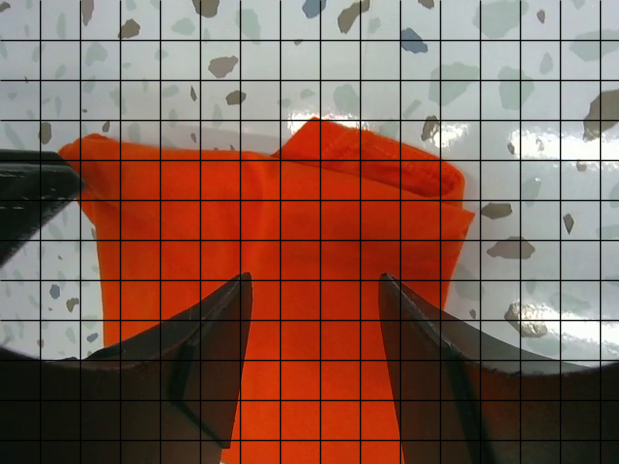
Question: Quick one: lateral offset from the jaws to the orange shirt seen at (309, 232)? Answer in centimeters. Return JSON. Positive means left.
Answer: {"left_cm": 0.2}

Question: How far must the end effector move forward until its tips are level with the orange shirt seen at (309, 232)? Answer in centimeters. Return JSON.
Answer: {"estimate_cm": 4.2}

